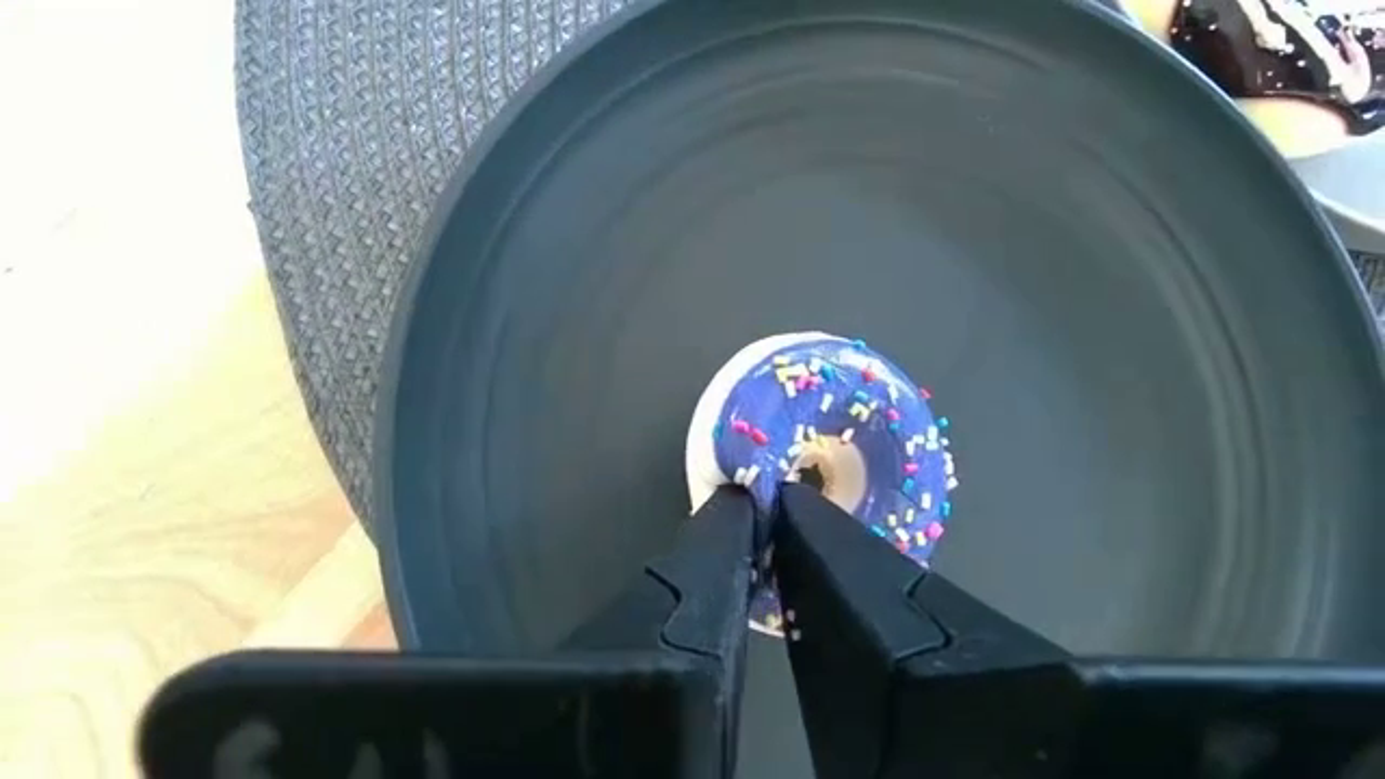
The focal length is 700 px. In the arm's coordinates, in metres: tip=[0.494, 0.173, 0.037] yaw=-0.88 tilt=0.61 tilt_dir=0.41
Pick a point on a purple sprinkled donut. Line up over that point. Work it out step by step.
Purple sprinkled donut: at (834, 442)
Spot straight below the gripper: (721, 527)
Gap right in the picture ≈ 0.011 m
Gap up in the picture ≈ 0.012 m
Picture right, in the arm's axes = (cos(yaw), sin(yaw)) = (cos(-0.88), sin(-0.88)) = (0.637, -0.771)
Picture up, in the arm's axes = (-sin(yaw), cos(yaw)) = (0.771, 0.637)
Move = gap right × picture right + gap up × picture up = 0.011 × (0.637, -0.771) + 0.012 × (0.771, 0.637) = (0.016, -0.001) m
Target = tip + move = (0.494, 0.173) + (0.016, -0.001) = (0.510, 0.172) m
Distance to move = √(0.016² + (-0.001)²) = 0.016 m
Lined up before the move (within 0.02 m)? 0.016 < 0.02, so yes
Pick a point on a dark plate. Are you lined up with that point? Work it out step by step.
Dark plate: at (1083, 304)
Spot straight below the gripper: (721, 527)
Gap right in the picture ≈ 0.083 m
Gap up in the picture ≈ 0.051 m
Picture right, in the arm's axes = (cos(yaw), sin(yaw)) = (cos(-0.88), sin(-0.88)) = (0.637, -0.771)
Picture up, in the arm's axes = (-sin(yaw), cos(yaw)) = (0.771, 0.637)
Move = gap right × picture right + gap up × picture up = 0.083 × (0.637, -0.771) + 0.051 × (0.771, 0.637) = (0.092, -0.032) m
Target = tip + move = (0.494, 0.173) + (0.092, -0.032) = (0.586, 0.141) m
Distance to move = √(0.092² + (-0.032)²) = 0.097 m
Lined up (within 0.02 m)? 0.097 ≥ 0.02, so no
